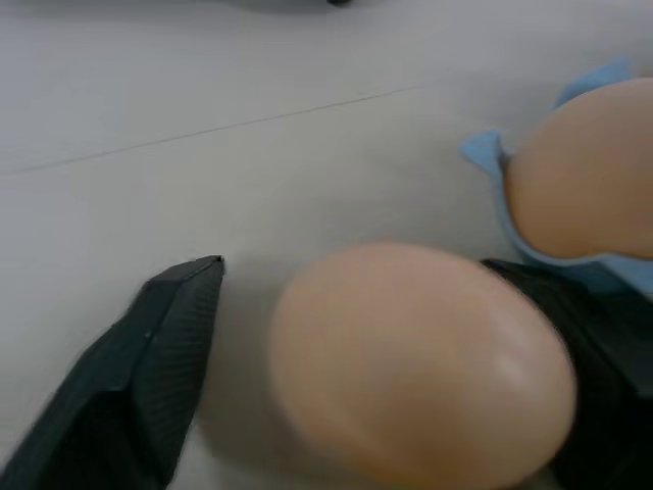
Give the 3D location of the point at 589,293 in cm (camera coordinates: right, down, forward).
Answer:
(4.5, 0.8, 6.9)

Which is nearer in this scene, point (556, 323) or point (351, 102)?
point (556, 323)

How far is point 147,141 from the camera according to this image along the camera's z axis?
0.141 metres

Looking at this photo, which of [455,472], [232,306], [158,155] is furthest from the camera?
[158,155]

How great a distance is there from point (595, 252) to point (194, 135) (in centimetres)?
12.5

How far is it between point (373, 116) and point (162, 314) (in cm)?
10.8

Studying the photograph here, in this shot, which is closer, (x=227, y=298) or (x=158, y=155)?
(x=227, y=298)

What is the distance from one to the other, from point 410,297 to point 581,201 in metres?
0.039

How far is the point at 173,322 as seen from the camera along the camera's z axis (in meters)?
0.068

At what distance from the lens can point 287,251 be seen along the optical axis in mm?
108

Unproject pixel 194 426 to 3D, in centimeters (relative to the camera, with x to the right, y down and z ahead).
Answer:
(-2.5, 3.4, 7.7)

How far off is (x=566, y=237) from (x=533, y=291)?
0.012 metres

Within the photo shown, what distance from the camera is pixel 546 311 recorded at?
0.236 ft

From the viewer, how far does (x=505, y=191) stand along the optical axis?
0.306ft

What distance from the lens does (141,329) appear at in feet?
0.208

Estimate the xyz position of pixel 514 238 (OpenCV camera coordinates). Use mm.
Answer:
(41, -2, 87)

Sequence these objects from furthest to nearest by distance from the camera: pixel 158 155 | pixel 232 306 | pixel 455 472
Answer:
pixel 158 155
pixel 232 306
pixel 455 472

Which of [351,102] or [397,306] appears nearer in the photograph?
[397,306]

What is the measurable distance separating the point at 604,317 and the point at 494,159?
0.152 feet

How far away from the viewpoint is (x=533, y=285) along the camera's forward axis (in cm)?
7.7

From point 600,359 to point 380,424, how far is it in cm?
3.4

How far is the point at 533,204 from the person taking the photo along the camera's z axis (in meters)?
0.084

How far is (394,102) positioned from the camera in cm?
15.1
